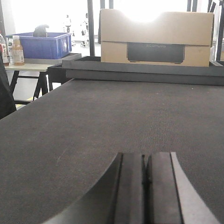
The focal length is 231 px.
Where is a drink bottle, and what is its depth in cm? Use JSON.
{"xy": [17, 50], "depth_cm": 151.9}
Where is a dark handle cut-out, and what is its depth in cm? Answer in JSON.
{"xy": [156, 53], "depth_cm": 102.5}
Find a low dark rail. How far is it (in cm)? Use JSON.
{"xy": [184, 71], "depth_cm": 101.2}
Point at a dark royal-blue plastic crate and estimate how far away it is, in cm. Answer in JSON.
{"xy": [42, 44], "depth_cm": 162.1}
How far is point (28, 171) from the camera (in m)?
0.390
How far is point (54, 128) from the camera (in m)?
0.552
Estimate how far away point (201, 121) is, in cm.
62.8
